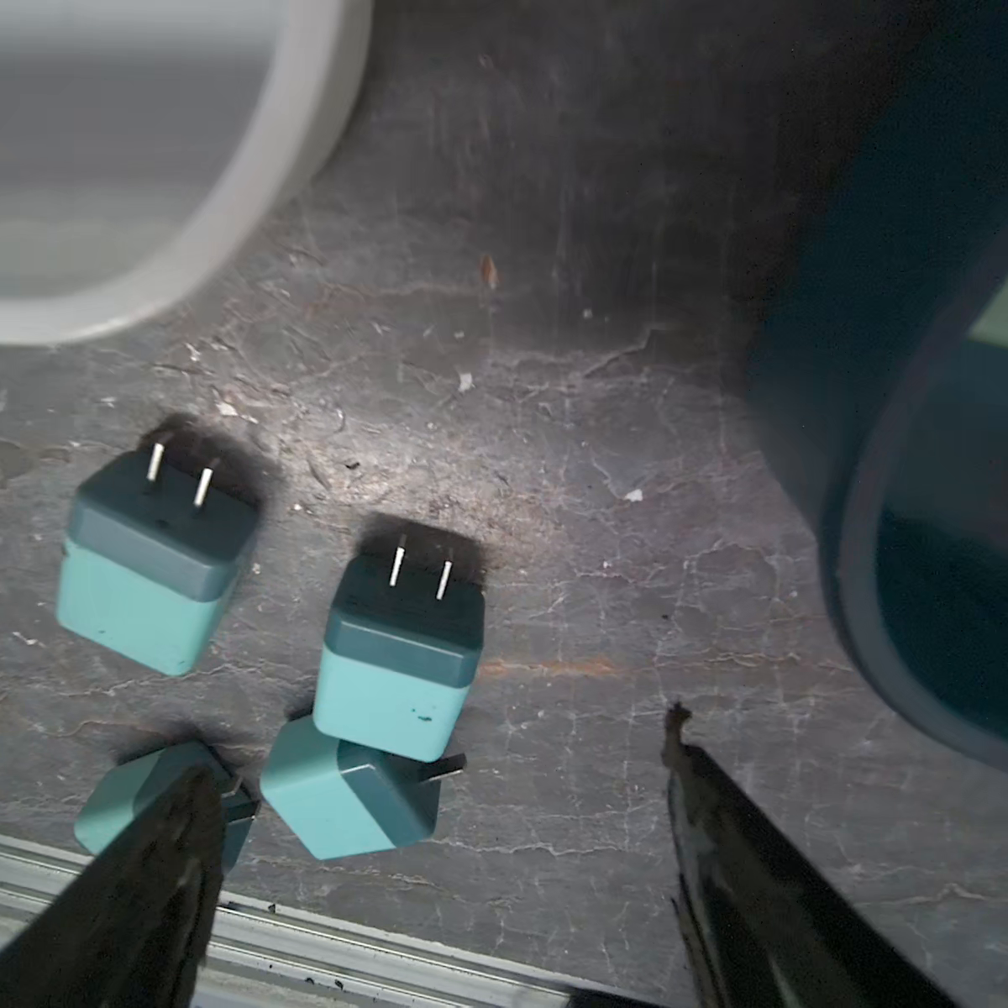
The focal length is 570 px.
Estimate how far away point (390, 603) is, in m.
0.151
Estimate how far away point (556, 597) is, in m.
0.168
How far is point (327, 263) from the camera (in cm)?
13.6
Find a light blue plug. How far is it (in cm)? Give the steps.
Pixel: (358, 803)
Endpoints: (264, 767), (429, 836)
Size in pixels = √((429 − 264)² + (836 − 767)²) = 179 px
Physical size ≈ 5.5 cm
Depth = focal length × physical size / size in pixels = 570 × 5.5 / 179 = 17.5 cm
